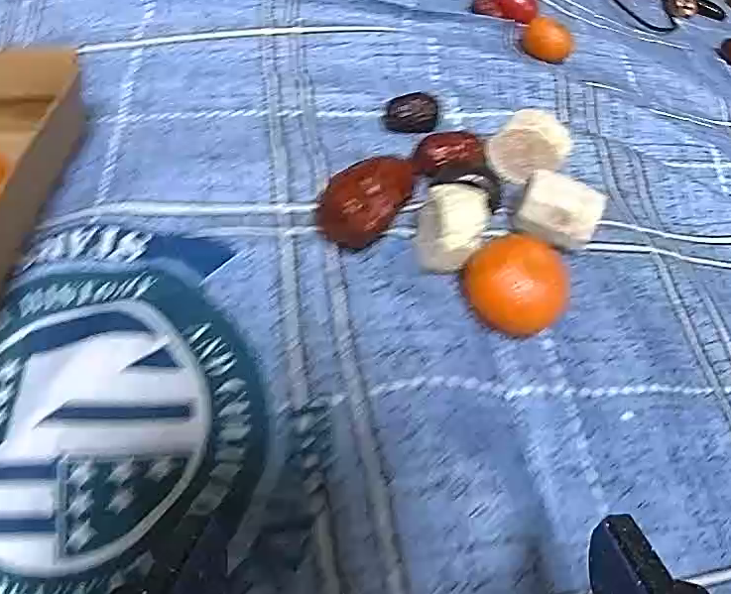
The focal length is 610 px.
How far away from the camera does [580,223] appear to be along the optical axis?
8.61 inches

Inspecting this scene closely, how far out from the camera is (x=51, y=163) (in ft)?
0.662

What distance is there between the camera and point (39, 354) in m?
0.165

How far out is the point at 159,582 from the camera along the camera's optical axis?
0.275 ft

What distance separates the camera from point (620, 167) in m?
0.276

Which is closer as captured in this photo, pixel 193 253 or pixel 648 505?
pixel 648 505

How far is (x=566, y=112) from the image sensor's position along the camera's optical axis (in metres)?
0.310

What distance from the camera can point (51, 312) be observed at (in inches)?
6.93

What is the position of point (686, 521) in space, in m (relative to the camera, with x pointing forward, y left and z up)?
(0.160, -0.099, -0.068)

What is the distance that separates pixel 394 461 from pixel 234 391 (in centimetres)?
4.9

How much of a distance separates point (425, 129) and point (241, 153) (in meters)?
0.084

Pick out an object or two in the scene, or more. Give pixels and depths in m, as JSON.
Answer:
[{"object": "blue checked cloth", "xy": [412, 437], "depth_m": 0.166}, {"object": "orange", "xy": [516, 285], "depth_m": 0.186}]

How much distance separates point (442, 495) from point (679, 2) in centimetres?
61.4

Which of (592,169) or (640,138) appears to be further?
(640,138)

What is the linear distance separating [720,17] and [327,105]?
57.7 centimetres

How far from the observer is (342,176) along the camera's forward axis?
8.17 inches

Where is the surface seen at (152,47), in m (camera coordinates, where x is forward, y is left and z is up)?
(0.291, 0.114, 0.134)

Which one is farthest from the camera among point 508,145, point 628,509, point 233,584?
point 508,145
